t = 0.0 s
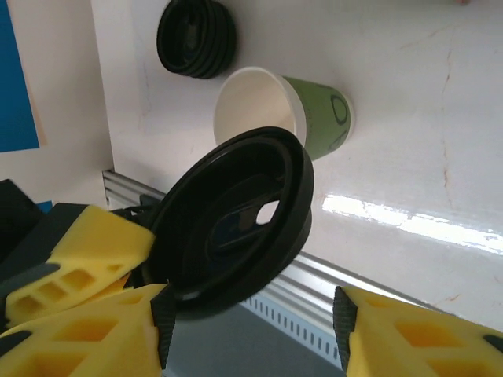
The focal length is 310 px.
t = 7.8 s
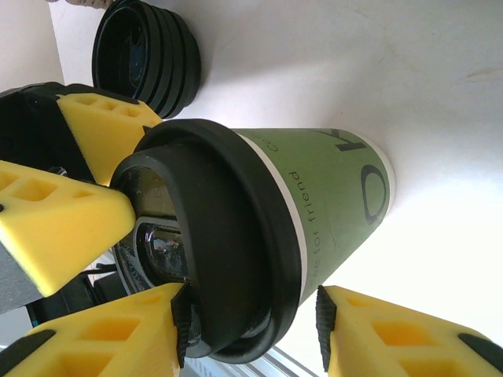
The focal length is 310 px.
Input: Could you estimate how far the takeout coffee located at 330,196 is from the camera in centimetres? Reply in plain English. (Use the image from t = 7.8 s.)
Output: As far as I can tell, the takeout coffee located at 330,196 is 10.7 cm from the camera.
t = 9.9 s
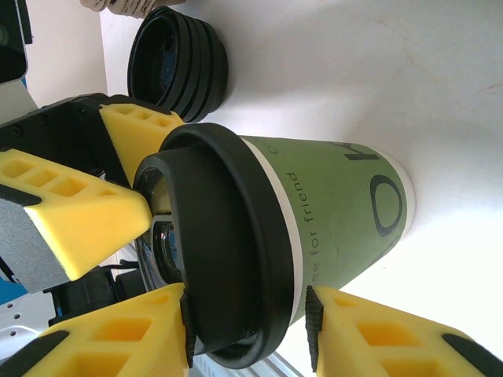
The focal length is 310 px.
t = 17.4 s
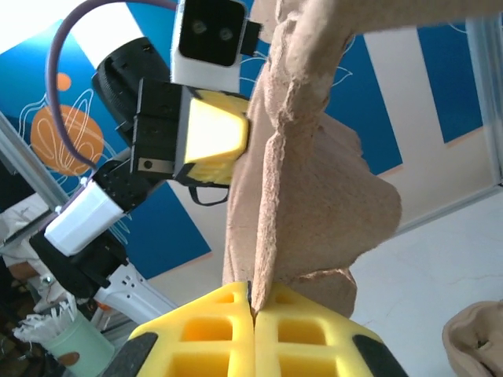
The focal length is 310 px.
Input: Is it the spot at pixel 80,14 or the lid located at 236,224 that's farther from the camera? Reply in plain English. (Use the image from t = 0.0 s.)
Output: Seen from the camera, of the spot at pixel 80,14 and the lid located at 236,224 the further one is the spot at pixel 80,14.
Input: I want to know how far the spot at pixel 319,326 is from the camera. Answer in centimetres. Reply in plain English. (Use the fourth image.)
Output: The photo places the spot at pixel 319,326 at a depth of 7.0 cm.
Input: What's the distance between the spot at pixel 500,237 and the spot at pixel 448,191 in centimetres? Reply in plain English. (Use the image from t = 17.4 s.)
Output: The spot at pixel 500,237 and the spot at pixel 448,191 sit about 21.5 cm from each other.
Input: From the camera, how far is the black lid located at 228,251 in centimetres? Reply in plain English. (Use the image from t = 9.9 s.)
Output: The black lid located at 228,251 sits 8.7 cm from the camera.
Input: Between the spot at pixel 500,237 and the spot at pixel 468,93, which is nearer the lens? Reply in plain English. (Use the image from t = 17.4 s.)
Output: Comparing how far the spot at pixel 468,93 and the spot at pixel 500,237 are from the camera, the nearer is the spot at pixel 500,237.
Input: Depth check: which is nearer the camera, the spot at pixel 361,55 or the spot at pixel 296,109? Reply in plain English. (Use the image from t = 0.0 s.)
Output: In the depth comparison of the spot at pixel 361,55 and the spot at pixel 296,109, the closer one is the spot at pixel 296,109.
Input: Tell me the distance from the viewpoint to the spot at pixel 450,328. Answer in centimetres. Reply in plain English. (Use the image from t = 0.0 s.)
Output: As far as I can tell, the spot at pixel 450,328 is 6.7 cm from the camera.
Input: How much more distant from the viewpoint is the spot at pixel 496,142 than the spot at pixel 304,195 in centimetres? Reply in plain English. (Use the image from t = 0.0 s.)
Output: From the camera, the spot at pixel 496,142 is more distant than the spot at pixel 304,195 by 10.2 cm.
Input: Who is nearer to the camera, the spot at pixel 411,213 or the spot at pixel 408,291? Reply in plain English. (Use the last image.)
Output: Of the two, the spot at pixel 411,213 and the spot at pixel 408,291, the one nearest the camera is the spot at pixel 408,291.
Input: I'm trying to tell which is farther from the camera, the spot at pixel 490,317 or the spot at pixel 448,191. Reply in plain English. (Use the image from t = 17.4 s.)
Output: Comparing how far the spot at pixel 490,317 and the spot at pixel 448,191 are from the camera, the farther is the spot at pixel 448,191.
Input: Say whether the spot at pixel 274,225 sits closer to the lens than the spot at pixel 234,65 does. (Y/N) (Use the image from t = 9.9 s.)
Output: Y
